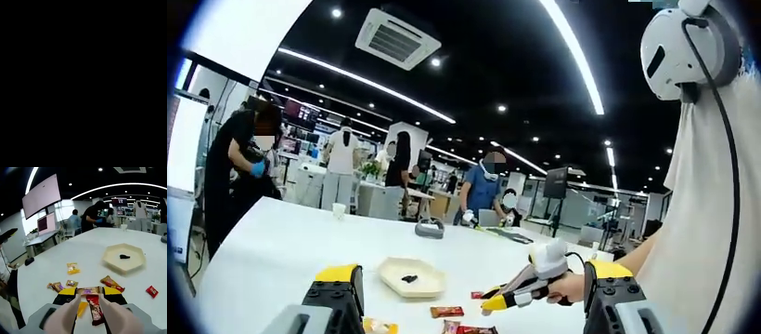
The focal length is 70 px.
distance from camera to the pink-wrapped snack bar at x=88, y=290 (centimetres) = 19.4
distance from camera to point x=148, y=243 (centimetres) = 39.4
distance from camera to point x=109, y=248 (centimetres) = 37.8
